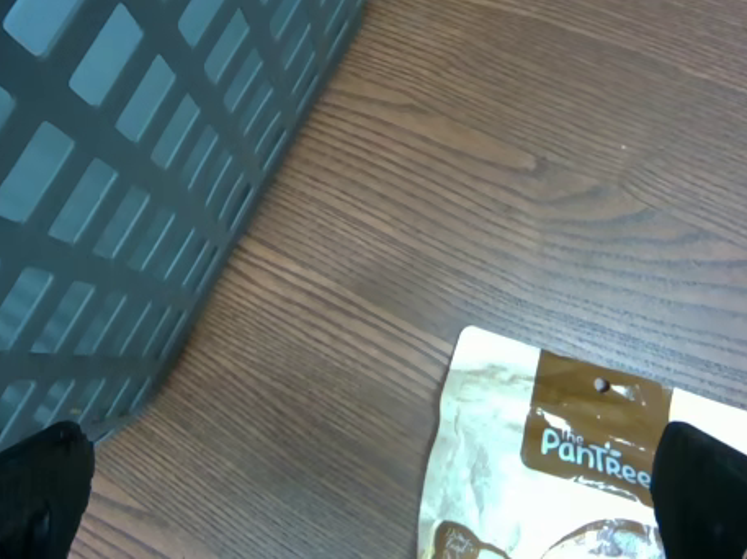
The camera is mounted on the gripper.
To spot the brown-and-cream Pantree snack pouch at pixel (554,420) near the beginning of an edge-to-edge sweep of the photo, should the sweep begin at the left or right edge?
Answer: Right
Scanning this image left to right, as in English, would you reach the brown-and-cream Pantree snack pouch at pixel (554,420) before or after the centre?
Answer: After
